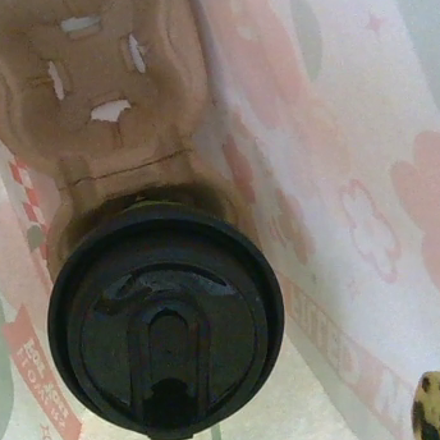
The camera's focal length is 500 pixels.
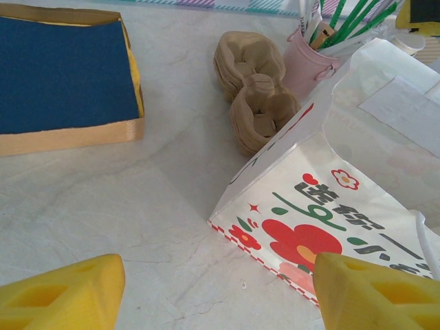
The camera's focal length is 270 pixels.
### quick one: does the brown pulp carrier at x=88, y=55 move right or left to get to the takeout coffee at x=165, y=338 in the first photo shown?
right

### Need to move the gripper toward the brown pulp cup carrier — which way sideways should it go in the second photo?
right

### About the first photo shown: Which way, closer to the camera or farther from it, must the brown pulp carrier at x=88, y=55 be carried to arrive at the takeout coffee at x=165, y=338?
closer

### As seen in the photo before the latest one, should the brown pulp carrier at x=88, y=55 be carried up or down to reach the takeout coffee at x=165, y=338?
down

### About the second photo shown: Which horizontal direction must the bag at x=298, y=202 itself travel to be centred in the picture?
left

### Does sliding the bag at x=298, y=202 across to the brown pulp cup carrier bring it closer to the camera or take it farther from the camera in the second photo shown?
farther

